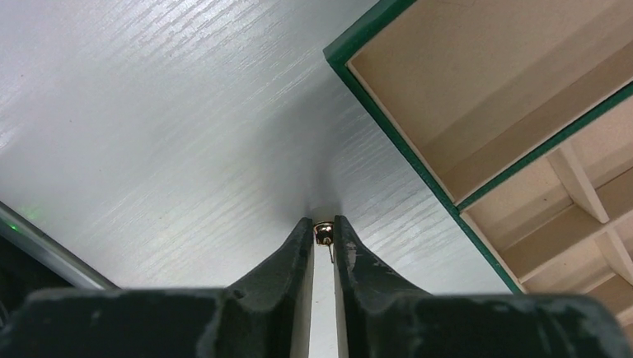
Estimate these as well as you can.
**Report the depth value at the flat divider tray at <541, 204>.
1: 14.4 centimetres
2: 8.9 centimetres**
1

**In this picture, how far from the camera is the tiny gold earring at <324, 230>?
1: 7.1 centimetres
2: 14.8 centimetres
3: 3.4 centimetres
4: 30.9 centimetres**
2

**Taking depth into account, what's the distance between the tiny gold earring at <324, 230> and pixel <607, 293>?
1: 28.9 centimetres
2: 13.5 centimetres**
2

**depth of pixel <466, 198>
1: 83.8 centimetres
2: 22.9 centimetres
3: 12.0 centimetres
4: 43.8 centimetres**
3

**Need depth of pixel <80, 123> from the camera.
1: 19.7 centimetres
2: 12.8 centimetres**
2

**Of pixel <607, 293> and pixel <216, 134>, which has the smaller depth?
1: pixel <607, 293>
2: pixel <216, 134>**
2

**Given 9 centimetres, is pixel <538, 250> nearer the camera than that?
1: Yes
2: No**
2

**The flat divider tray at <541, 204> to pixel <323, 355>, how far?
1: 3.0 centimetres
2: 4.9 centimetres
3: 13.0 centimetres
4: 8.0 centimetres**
3

